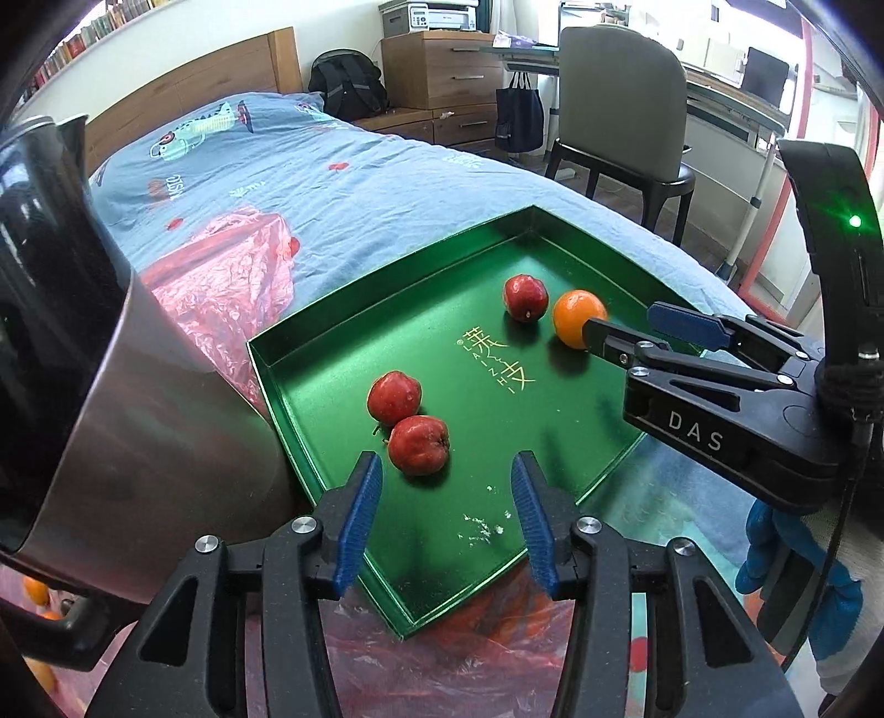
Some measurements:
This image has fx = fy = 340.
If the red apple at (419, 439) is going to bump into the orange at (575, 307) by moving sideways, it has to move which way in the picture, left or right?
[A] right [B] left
A
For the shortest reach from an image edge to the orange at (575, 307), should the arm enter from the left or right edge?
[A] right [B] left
A
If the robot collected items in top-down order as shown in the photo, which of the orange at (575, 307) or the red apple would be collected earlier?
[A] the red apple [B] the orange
B
